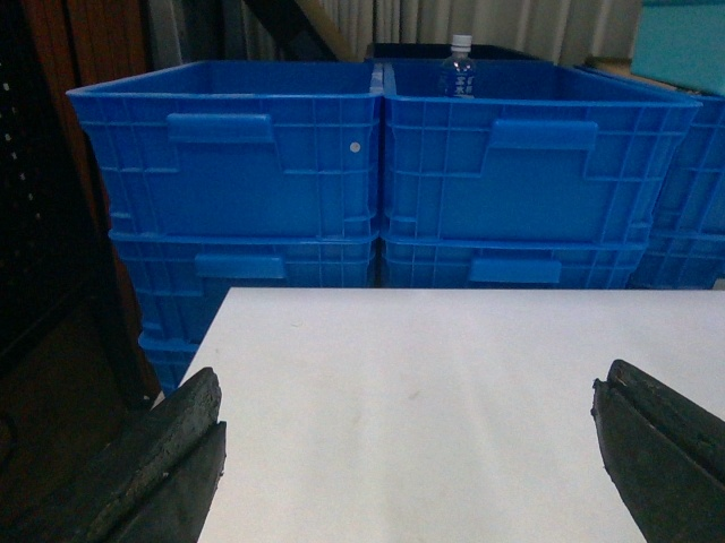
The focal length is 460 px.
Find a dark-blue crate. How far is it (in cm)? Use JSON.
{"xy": [446, 265], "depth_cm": 54.5}
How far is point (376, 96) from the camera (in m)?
0.447
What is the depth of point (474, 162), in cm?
48.0
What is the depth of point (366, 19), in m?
1.830
